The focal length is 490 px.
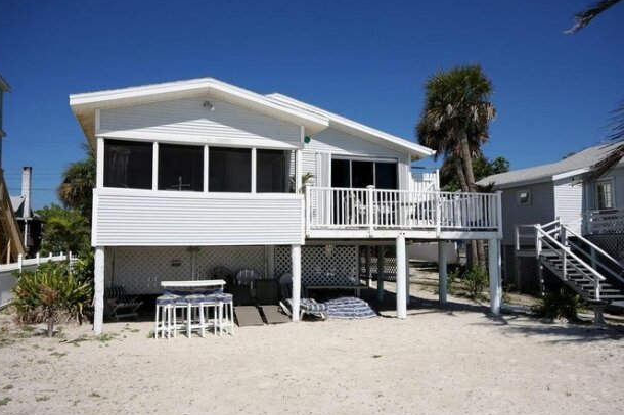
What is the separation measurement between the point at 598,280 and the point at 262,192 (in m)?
9.66

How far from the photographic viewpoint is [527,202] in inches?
896

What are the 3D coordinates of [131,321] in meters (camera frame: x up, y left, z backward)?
(-3.00, 4.75, -12.73)

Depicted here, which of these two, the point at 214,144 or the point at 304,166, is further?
the point at 304,166

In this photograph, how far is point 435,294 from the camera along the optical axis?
19883 millimetres

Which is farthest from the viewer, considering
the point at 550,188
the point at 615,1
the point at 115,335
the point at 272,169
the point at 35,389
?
the point at 550,188

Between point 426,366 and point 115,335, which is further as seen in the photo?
point 115,335

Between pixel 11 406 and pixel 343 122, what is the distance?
11508mm

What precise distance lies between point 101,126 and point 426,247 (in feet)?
111

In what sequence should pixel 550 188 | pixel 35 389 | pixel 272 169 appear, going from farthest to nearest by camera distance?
1. pixel 550 188
2. pixel 272 169
3. pixel 35 389

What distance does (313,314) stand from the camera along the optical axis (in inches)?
504

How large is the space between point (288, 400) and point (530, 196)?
63.6 ft

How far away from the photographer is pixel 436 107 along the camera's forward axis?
23.5 metres

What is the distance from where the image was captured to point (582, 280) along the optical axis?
1506 centimetres

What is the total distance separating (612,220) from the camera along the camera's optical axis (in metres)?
18.6

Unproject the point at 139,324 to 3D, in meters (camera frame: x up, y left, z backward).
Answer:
(-2.98, 4.39, -12.32)

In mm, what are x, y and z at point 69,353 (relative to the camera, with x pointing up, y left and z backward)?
(-2741, 4571, -9096)

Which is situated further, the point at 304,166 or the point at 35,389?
the point at 304,166

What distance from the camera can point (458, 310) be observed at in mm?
14966

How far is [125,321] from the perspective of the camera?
41.7 ft

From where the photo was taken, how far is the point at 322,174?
14929 millimetres

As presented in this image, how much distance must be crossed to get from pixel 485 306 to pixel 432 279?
34.8 feet

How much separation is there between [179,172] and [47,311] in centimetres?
485
